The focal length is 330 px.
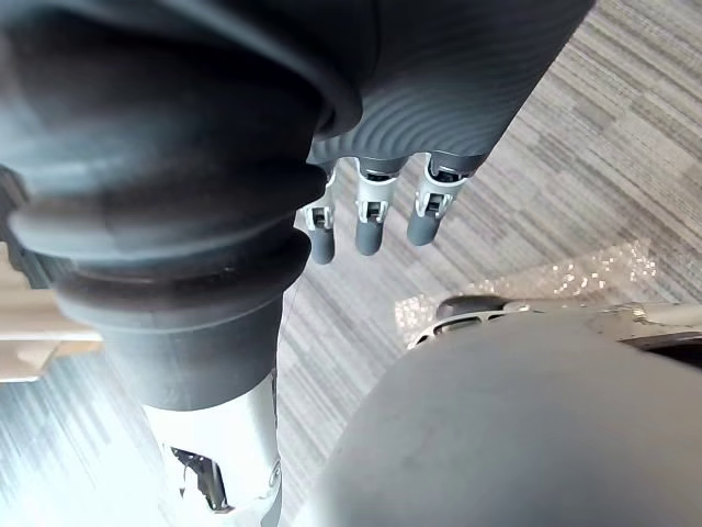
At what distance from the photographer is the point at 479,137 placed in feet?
0.324

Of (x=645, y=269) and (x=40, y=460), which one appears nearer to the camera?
(x=645, y=269)

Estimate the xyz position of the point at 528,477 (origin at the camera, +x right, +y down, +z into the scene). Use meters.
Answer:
(0.049, 0.053, 0.087)

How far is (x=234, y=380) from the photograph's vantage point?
7.1cm

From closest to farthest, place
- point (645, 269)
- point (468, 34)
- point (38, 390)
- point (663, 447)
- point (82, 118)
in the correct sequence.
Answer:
point (82, 118) < point (468, 34) < point (663, 447) < point (645, 269) < point (38, 390)

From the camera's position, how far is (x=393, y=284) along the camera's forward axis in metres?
0.597

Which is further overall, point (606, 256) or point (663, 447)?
point (606, 256)

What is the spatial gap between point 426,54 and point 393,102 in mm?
15

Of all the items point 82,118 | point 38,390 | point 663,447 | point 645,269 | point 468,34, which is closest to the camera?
point 82,118

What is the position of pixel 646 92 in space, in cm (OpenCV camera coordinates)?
(44.2, -26.6, 47.2)

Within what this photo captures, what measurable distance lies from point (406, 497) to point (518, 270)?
20.16 inches

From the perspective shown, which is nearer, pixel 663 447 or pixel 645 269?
pixel 663 447

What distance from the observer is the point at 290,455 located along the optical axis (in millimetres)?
678

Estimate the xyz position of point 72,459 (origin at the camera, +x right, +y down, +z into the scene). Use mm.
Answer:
(-781, 531, 952)

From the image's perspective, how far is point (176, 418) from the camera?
72mm

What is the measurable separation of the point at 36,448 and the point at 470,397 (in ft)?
4.711

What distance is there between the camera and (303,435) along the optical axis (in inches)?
26.23

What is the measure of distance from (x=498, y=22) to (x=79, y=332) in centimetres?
98.4

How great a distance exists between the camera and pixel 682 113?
457 millimetres

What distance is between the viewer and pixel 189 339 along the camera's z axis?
0.206 feet

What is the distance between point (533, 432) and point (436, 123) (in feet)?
0.307

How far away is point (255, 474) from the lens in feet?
0.279

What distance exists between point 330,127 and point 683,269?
615mm
